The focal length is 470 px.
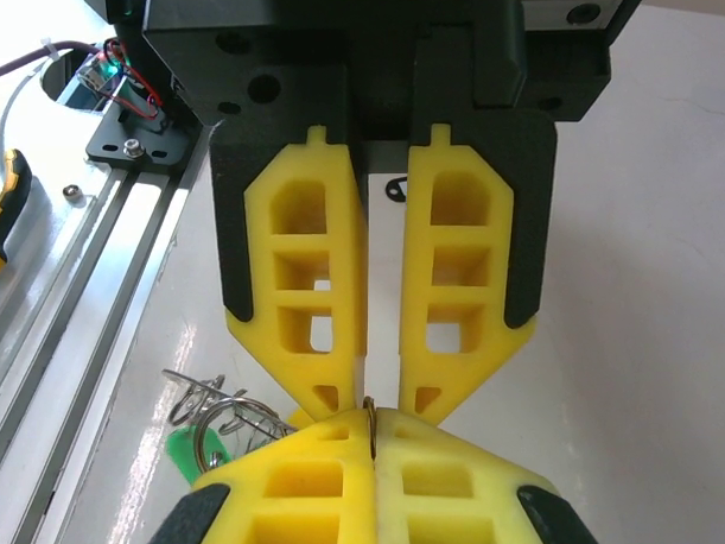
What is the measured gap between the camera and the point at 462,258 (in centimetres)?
9.0

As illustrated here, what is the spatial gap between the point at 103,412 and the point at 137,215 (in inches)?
5.16

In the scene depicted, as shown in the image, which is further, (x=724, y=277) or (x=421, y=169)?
(x=724, y=277)

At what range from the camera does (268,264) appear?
0.090 metres

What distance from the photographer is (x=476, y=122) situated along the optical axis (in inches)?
3.30

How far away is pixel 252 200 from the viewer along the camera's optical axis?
0.089 meters

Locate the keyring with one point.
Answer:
(371,413)

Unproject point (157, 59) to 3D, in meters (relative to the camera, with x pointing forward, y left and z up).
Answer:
(0.335, 0.149, 0.154)

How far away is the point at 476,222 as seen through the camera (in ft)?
0.300

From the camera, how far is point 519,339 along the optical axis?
0.088 m

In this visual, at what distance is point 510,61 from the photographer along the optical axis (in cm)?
8.2

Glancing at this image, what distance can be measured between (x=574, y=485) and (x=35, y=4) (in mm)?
575

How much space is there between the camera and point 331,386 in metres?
0.096

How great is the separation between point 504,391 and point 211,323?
174mm

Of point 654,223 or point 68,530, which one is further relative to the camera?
point 654,223

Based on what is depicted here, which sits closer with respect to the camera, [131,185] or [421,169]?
[421,169]

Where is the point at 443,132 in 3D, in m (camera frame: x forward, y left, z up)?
(0.085, -0.015, 0.025)

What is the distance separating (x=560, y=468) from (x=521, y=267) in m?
0.207
